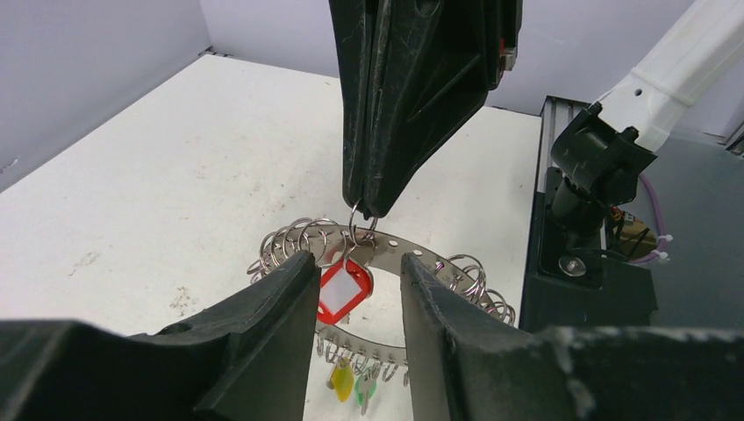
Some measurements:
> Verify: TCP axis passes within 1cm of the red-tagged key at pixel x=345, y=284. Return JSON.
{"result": false}
